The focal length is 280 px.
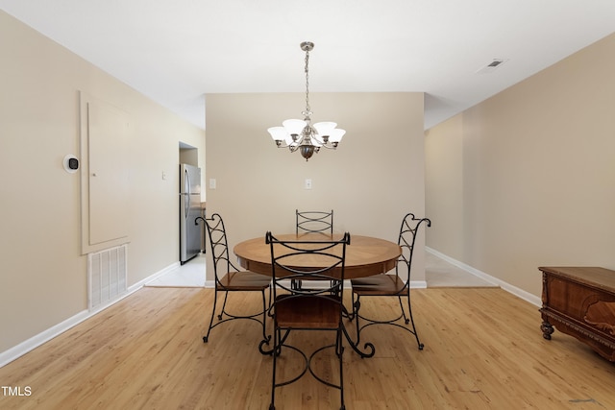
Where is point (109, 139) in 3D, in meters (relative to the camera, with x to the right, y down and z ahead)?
(-1.97, -0.65, 2.79)

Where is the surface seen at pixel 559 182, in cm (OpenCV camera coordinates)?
(234, -20, 260)

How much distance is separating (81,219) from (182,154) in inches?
113

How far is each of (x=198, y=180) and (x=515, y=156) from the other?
4.63 meters

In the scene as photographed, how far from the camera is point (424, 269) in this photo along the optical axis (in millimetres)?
3422

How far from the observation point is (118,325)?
2.43m

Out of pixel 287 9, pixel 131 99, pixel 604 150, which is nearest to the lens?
pixel 287 9

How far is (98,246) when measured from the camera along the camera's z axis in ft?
8.82

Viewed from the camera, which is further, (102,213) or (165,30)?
(102,213)

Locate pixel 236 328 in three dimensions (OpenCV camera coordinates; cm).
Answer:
(-60, 106, 239)

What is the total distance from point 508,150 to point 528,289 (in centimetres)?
153

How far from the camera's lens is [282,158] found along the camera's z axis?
3.39 metres

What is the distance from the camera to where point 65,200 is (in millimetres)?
2334

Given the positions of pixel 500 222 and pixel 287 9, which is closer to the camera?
pixel 287 9

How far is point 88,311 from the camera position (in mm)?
2580

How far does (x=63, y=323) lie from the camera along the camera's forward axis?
2.32 meters

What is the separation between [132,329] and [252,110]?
8.31 ft

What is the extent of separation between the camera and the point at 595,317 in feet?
6.03

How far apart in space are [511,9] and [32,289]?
3.89m

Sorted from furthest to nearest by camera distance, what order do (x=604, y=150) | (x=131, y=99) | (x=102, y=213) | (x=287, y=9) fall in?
(x=131, y=99)
(x=102, y=213)
(x=604, y=150)
(x=287, y=9)

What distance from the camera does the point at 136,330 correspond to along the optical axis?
7.71 ft

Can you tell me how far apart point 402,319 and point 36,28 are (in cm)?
372
